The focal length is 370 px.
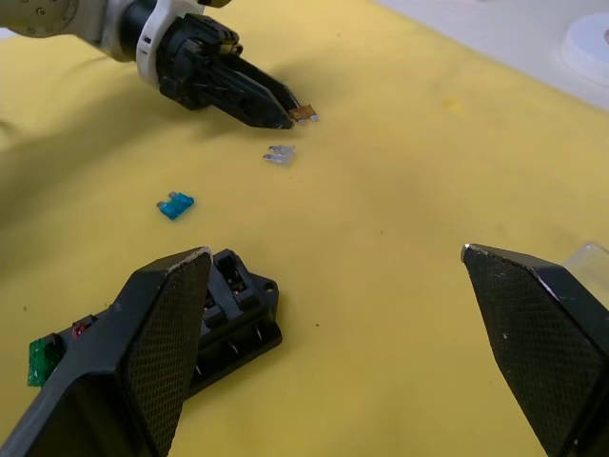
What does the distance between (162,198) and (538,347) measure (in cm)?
23.8

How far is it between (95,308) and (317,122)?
0.690 feet

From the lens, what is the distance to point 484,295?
93mm

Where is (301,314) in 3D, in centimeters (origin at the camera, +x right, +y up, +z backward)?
(-0.3, -4.9, -20.5)

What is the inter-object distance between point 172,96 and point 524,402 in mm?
283

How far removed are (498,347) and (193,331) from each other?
0.07 meters

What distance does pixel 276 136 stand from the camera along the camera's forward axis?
29.7 centimetres

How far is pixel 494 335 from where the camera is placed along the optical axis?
89 mm

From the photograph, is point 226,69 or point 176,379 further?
point 226,69

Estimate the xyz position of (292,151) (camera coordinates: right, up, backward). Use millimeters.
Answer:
(-10, 56, -286)

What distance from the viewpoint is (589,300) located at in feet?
0.22

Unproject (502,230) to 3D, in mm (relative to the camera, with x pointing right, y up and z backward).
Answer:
(126, -4, -235)

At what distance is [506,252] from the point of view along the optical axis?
89 mm

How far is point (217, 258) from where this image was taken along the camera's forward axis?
0.609 feet

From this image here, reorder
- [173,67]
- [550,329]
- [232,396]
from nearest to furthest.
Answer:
1. [550,329]
2. [232,396]
3. [173,67]

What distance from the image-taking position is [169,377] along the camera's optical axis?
72 mm

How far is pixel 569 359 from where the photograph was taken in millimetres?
63

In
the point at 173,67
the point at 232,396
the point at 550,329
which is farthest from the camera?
the point at 173,67

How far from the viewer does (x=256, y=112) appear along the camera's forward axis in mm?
283

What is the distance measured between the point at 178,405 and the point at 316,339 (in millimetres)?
124

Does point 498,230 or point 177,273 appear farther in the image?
point 498,230

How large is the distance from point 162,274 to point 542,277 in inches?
2.96

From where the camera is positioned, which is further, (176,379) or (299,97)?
(299,97)
